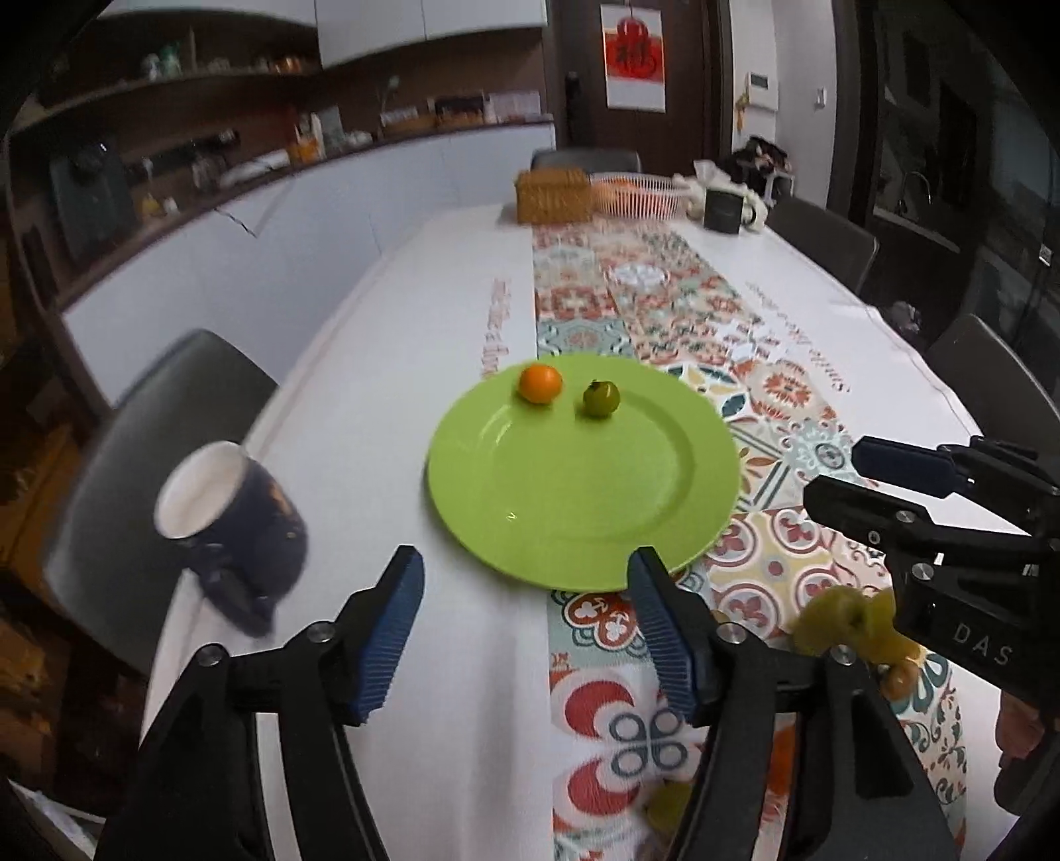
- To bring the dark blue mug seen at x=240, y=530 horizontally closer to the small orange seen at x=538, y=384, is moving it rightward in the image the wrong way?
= no
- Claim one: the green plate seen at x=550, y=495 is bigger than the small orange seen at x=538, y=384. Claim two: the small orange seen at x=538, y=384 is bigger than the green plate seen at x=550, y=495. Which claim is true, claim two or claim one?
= claim one
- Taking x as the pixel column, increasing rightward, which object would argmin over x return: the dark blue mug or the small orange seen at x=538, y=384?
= the dark blue mug
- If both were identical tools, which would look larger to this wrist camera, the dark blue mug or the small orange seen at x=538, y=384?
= the dark blue mug
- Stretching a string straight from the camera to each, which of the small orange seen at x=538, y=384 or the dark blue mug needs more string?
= the small orange
